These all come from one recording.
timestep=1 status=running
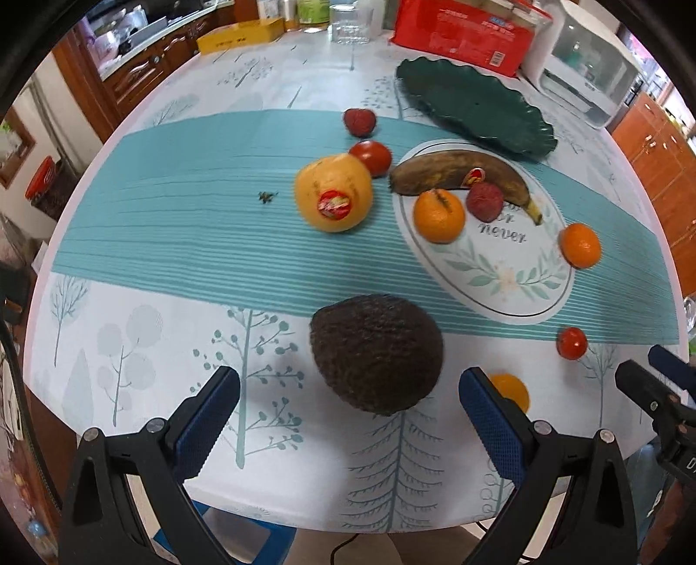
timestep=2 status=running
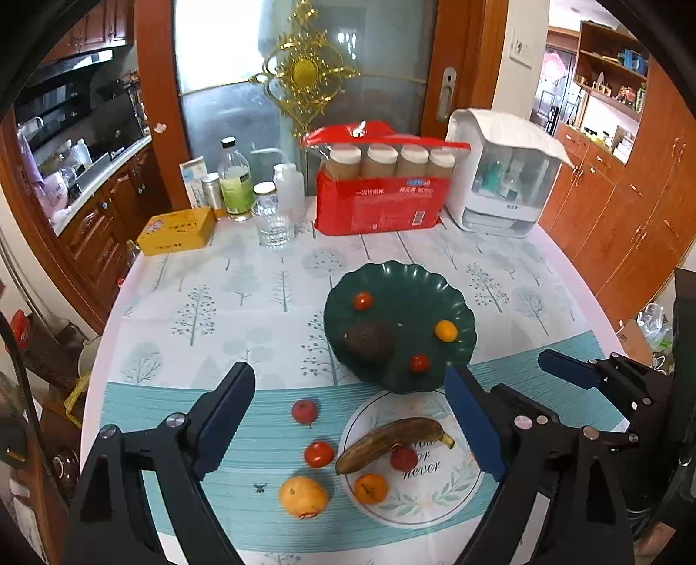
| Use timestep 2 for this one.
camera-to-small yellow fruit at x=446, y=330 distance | 15.3 inches |
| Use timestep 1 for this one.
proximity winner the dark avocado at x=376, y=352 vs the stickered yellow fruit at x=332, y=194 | the dark avocado |
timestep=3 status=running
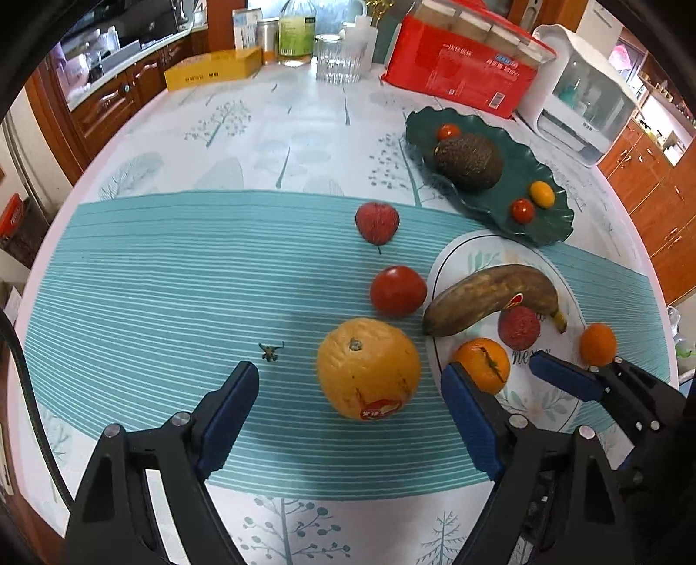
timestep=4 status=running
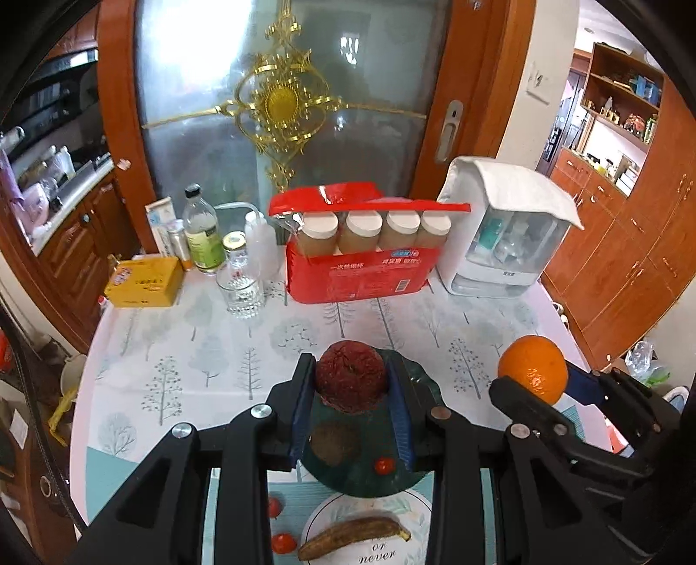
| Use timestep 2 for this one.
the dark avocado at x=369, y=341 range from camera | 13.4 inches |
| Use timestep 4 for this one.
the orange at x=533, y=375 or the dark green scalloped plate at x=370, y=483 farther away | the dark green scalloped plate |
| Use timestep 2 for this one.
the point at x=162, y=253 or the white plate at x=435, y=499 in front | the white plate at x=435, y=499 |
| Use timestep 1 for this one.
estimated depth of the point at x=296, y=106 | 9.9 inches |
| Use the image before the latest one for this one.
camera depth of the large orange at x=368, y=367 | 4.5 inches |
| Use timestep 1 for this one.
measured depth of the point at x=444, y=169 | 7.4 inches |
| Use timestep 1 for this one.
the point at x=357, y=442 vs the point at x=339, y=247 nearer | the point at x=357, y=442 |
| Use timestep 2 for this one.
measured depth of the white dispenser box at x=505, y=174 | 19.4 inches |
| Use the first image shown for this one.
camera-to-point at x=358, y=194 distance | 6.1 inches |
